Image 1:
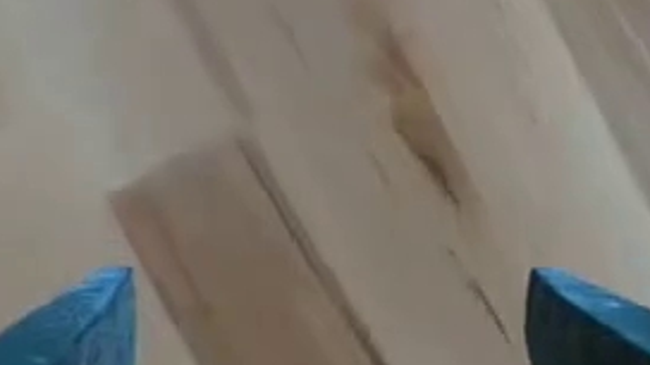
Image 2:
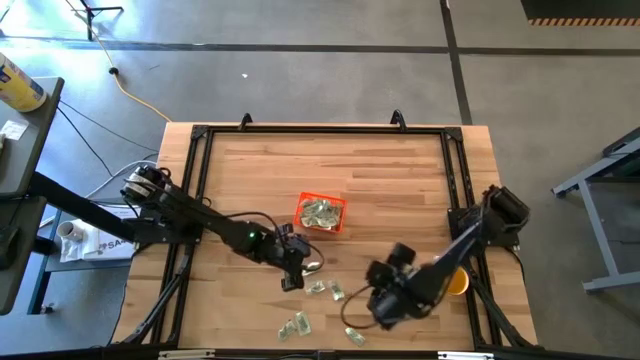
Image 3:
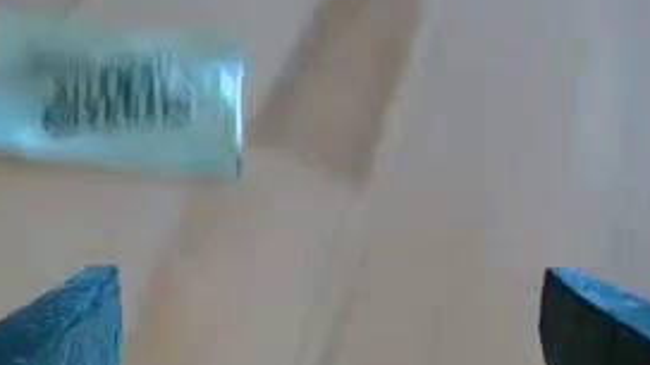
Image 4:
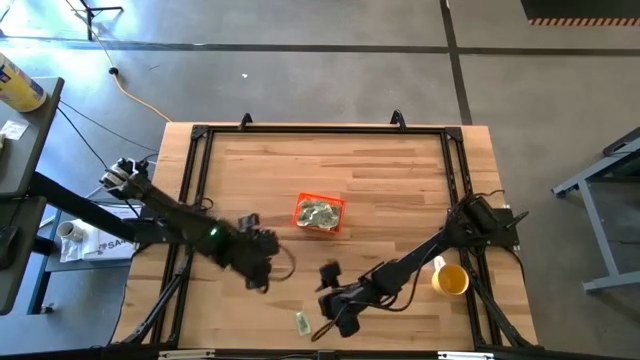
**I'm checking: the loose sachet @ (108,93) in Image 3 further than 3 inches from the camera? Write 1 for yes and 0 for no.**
1

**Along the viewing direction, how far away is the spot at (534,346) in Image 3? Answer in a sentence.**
The picture puts the spot at (534,346) in Image 3 at a depth of 7.2 inches.

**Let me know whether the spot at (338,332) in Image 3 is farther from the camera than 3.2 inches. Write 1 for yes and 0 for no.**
1

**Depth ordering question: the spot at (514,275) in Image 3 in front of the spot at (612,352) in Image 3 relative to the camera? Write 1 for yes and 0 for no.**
0

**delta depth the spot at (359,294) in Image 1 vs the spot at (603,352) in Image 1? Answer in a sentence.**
The difference in camera distance, the spot at (359,294) in Image 1 minus the spot at (603,352) in Image 1, is 4.5 inches.

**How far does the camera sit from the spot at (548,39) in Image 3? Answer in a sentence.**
Relative to the camera, the spot at (548,39) in Image 3 sits at a depth of 8.5 inches.

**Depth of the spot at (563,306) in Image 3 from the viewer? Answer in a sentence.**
The depth at the spot at (563,306) in Image 3 is 4.0 inches.

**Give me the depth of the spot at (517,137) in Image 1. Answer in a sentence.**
The spot at (517,137) in Image 1 lies at roughly 8.6 inches from the camera.

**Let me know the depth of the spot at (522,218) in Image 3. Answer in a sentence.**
From where the picture was taken, the spot at (522,218) in Image 3 is about 7.7 inches away.

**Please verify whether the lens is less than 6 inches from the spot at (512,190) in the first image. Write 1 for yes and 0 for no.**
0

